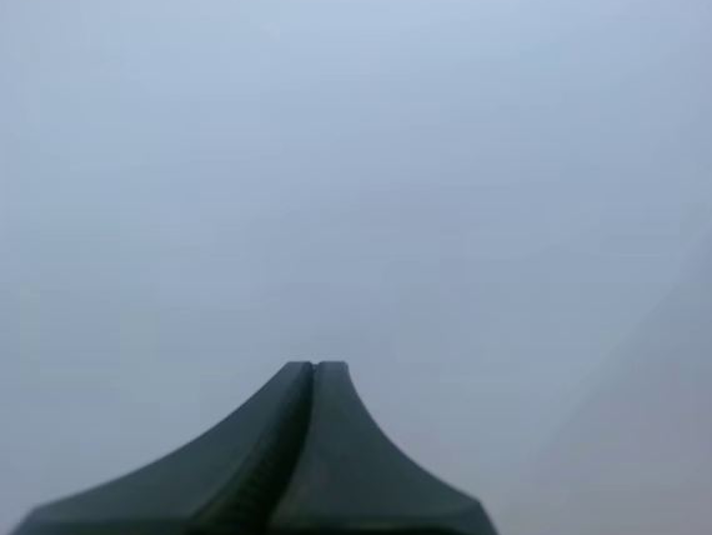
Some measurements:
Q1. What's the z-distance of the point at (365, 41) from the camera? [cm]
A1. 27.3

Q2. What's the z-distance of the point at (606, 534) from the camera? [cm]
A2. 45.6

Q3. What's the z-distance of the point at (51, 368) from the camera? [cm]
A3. 28.0

